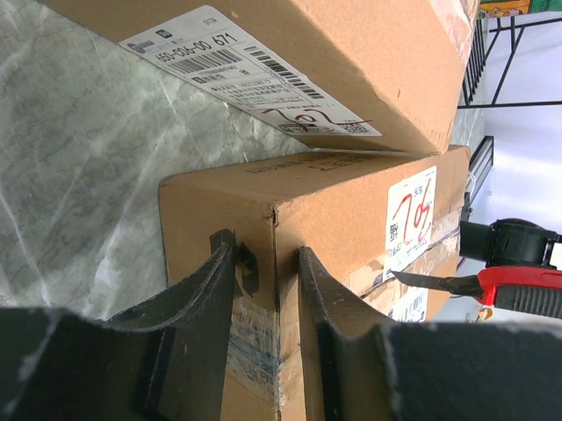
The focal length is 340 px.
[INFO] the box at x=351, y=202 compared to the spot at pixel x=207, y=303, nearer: the spot at pixel x=207, y=303
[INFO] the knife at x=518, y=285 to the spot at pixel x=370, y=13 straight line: 154 mm
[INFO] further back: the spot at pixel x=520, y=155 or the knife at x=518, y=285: the spot at pixel x=520, y=155
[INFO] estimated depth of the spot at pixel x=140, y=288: 194 mm
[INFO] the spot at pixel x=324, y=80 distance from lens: 148 mm
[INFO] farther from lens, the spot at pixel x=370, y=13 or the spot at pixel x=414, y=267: the spot at pixel x=414, y=267
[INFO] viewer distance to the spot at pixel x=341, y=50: 123 mm
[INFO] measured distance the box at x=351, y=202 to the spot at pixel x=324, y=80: 58 mm
